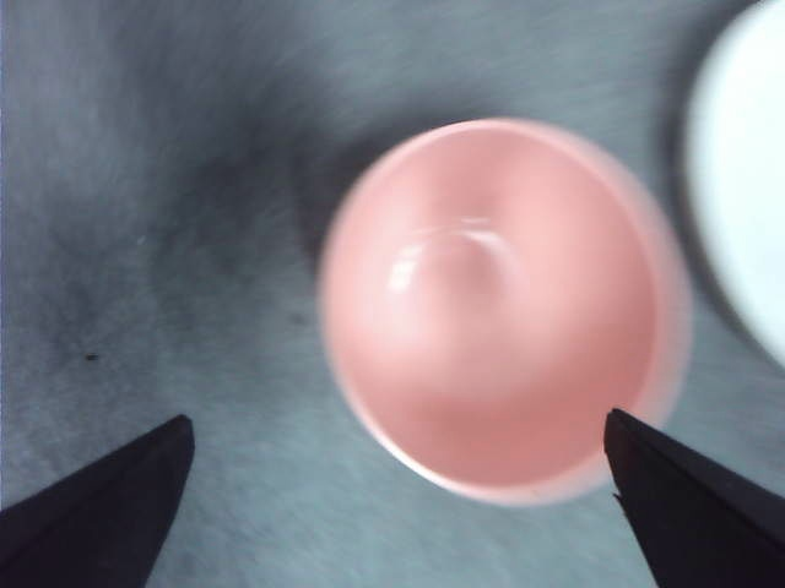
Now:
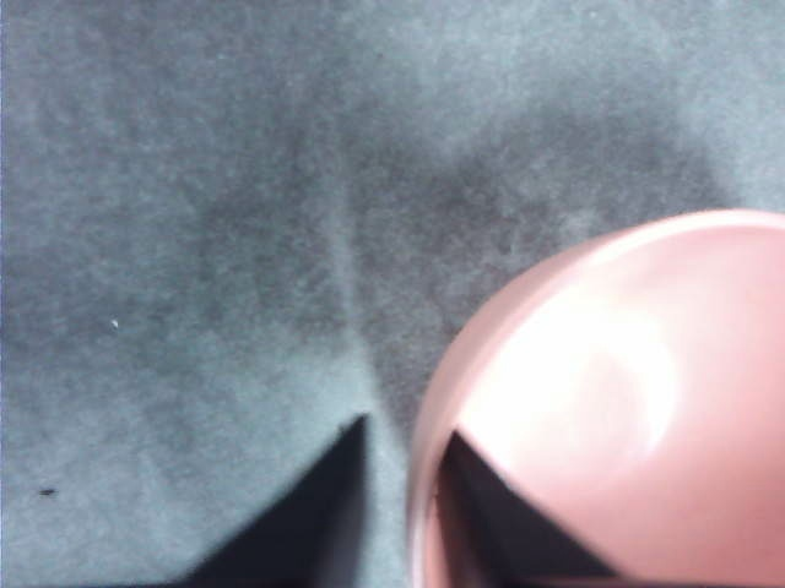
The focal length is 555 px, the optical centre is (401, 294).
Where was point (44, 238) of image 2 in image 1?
[98, 187]
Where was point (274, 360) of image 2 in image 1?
[246, 267]
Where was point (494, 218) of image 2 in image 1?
hidden
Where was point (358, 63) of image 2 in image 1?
[295, 81]
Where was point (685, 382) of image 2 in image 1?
[519, 268]
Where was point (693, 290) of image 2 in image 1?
[509, 200]
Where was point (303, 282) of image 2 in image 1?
[264, 215]
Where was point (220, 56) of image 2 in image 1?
[209, 79]
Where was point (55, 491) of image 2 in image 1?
[97, 357]
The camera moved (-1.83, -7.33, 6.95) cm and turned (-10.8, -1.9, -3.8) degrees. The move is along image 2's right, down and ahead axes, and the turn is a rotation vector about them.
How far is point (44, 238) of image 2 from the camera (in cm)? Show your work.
In image 1: (98, 187)
Lens distortion: small
Corrected for the turn = (98, 187) rotated by (10.8, 1.9, 3.8) degrees = (116, 55)
Shift in y = 55 - 238 = -183 px
Pixels from centre = 55 - 294 = -239 px
Depth = (focal length × move down - pixels from centre × move ahead) / shift = (555 × (-7.33) - (-239) × 6.95) / (-183) = (-4068.15 - (-1661.05)) / (-183) = -2407.1 / (-183) = 13.2 cm
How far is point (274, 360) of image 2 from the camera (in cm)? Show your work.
In image 1: (246, 267)
Lens distortion: small
Corrected for the turn = (246, 267) rotated by (10.8, 1.9, 3.8) degrees = (267, 151)
Shift in y = 151 - 360 = -209 px
Pixels from centre = 151 - 294 = -143 px
Depth = (focal length × move down - pixels from centre × move ahead) / shift = (555 × (-7.33) - (-143) × 6.95) / (-209) = (-4068.15 - (-993.85)) / (-209) = -3074.3 / (-209) = 14.7 cm
